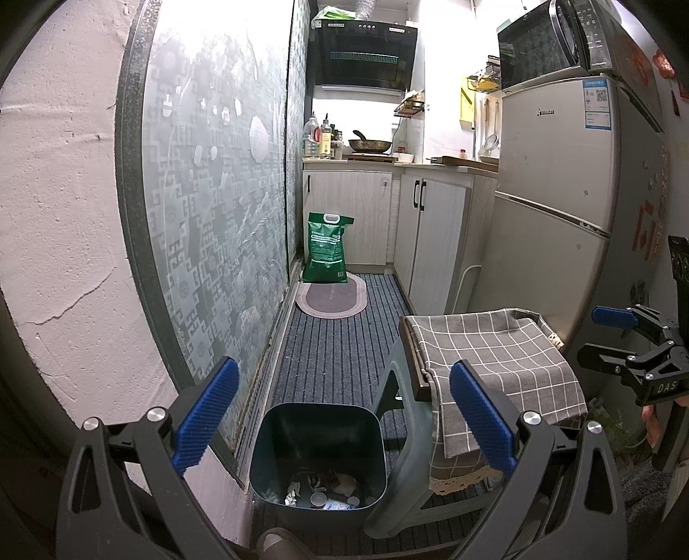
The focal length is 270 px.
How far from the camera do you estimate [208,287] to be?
44.3cm

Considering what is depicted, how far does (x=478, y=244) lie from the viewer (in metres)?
0.735

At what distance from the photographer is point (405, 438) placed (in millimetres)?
687

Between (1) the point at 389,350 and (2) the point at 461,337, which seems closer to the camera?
(2) the point at 461,337

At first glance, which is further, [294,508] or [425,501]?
[425,501]

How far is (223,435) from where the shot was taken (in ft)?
1.519

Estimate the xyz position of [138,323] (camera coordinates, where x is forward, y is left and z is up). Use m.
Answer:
(0.200, 0.200, -0.037)

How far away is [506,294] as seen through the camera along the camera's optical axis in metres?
0.594

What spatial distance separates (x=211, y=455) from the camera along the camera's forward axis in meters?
0.319

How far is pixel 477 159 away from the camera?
131.7 centimetres

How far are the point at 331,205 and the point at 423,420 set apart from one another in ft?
4.706

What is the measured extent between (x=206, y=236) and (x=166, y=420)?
43.0 cm

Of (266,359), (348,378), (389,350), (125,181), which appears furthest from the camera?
(389,350)

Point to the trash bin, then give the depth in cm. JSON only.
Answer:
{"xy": [318, 463], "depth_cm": 56.1}

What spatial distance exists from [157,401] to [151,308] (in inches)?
4.43

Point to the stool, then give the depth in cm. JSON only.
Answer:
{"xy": [420, 459], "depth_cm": 30.0}

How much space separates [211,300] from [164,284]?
160 millimetres

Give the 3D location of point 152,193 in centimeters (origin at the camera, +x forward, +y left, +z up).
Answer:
(25.4, 23.8, 11.5)

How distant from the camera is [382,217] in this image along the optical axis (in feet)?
5.254
